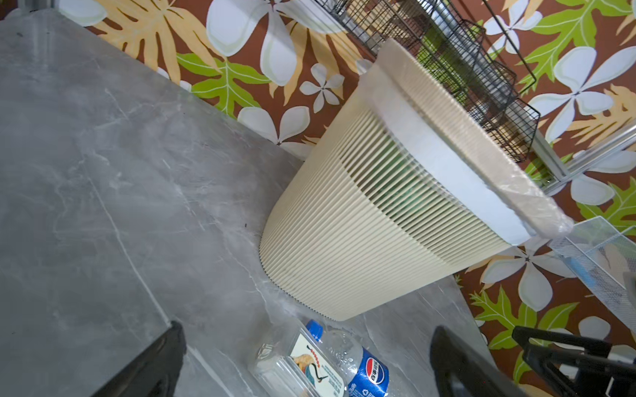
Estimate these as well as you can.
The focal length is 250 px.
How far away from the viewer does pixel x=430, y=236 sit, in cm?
About 25.9 centimetres
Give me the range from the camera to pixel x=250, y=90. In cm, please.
About 55.1 centimetres
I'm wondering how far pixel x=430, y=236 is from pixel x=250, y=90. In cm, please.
About 47.3 centimetres
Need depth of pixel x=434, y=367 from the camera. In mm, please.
About 93 millimetres
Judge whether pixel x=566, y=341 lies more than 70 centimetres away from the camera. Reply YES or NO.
NO
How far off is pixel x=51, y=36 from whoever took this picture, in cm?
About 36.6 centimetres
